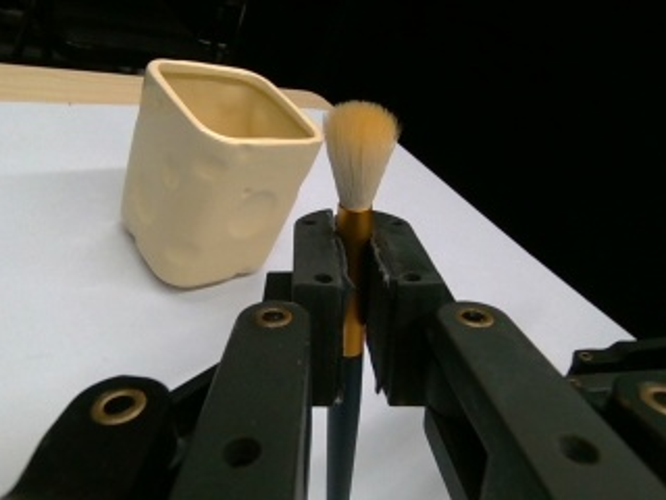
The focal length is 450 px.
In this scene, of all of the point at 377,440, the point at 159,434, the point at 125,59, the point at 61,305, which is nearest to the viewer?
the point at 159,434

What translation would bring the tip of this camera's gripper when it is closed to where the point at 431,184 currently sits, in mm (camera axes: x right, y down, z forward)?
(116, -84, 455)

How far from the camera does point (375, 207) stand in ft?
1.51

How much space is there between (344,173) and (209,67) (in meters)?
0.20

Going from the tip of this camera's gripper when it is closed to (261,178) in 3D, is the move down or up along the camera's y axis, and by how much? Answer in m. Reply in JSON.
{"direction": "up", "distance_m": 0.039}

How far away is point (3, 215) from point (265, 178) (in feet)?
0.53

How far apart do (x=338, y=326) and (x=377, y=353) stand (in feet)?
0.04

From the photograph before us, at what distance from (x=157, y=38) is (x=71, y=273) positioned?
106.8 cm

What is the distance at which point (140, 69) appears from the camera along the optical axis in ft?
3.53

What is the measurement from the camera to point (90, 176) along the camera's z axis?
316mm

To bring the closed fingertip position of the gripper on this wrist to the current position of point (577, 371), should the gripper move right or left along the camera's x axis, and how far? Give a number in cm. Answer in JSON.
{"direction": "right", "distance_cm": 9.9}

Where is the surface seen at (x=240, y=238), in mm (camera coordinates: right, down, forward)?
(-54, -7, 262)

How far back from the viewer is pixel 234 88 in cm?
28.1

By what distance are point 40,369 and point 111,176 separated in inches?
6.53

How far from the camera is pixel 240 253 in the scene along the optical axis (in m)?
0.27

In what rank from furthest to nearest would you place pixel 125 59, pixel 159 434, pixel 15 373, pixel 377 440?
pixel 125 59 → pixel 377 440 → pixel 15 373 → pixel 159 434

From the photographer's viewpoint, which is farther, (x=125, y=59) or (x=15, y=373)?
(x=125, y=59)

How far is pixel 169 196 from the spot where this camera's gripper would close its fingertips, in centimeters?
15.4

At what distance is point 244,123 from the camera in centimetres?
29.7

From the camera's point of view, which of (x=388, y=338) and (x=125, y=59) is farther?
(x=125, y=59)

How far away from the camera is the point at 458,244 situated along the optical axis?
0.47 meters

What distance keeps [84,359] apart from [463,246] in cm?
37.1

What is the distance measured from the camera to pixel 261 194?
24.6 centimetres

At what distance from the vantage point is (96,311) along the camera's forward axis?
239mm

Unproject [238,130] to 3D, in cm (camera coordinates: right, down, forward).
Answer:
(-6.3, -8.0, 29.9)

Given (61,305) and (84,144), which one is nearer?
(61,305)

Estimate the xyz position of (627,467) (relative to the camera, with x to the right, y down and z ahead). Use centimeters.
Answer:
(3.1, 2.3, 4.8)
